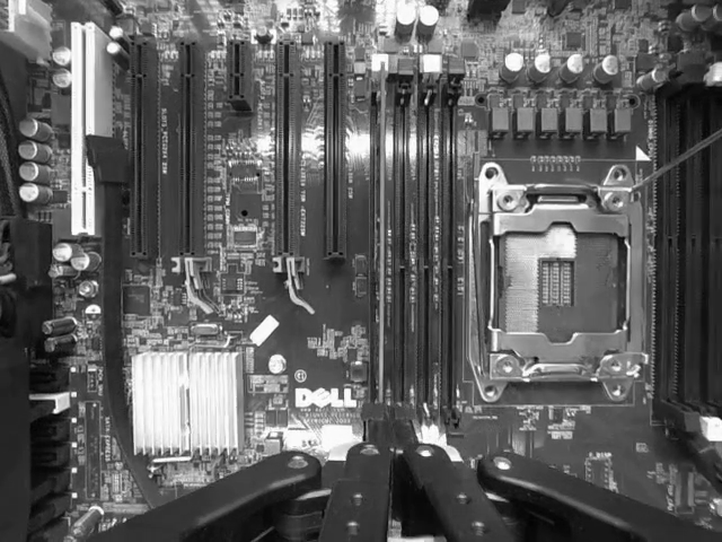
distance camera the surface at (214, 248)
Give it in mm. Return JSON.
{"result_mm": 193}
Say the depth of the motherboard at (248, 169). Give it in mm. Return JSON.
{"result_mm": 193}
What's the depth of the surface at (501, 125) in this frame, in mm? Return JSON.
{"result_mm": 187}
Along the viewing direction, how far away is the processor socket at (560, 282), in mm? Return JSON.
{"result_mm": 192}
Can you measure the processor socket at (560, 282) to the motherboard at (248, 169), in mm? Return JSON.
{"result_mm": 144}
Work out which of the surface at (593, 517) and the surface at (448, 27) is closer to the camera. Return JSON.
{"result": "surface at (593, 517)"}
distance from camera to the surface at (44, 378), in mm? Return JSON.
{"result_mm": 187}
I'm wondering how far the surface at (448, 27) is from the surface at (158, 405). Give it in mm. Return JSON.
{"result_mm": 203}
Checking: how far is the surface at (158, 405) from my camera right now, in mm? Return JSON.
{"result_mm": 183}
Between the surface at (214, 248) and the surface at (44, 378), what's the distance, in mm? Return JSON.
{"result_mm": 90}
